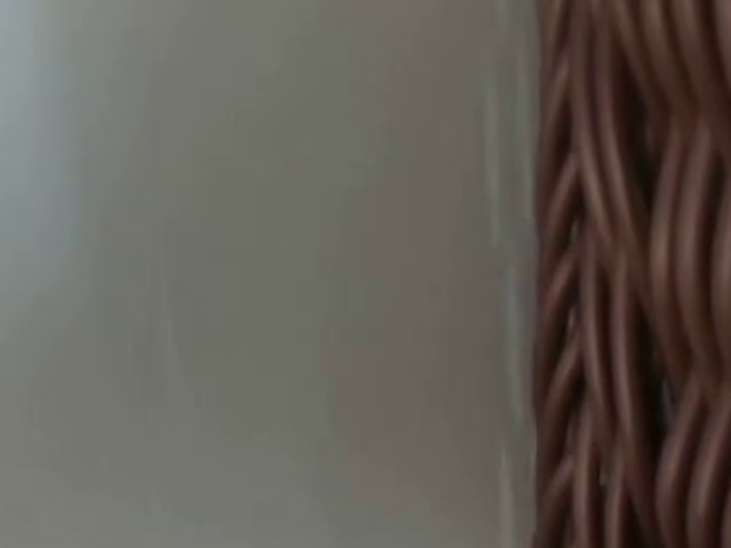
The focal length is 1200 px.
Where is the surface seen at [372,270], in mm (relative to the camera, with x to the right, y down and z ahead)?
(1, 0, 144)

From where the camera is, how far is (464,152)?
5.91 inches

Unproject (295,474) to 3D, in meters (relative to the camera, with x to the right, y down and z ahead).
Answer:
(-0.008, 0.024, 0.140)

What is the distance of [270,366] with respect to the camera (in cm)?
13.8

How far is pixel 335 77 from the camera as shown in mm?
139

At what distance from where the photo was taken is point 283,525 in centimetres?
14.0

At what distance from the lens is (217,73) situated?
0.429 ft

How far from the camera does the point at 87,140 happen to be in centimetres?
12.3

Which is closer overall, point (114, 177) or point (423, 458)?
point (114, 177)

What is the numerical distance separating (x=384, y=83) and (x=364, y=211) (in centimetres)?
1.5

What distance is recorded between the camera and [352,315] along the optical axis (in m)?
0.143

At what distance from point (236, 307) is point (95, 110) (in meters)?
0.027

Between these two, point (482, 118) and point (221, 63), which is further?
point (482, 118)

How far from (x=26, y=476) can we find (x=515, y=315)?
6.6cm

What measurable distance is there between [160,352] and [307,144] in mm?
29

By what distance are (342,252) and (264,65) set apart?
23 mm

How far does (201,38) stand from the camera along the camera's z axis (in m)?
0.129

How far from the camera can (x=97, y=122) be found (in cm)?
12.3

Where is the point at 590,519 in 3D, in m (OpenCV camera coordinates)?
(0.025, 0.027, 0.132)

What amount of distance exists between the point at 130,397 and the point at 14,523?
18 mm
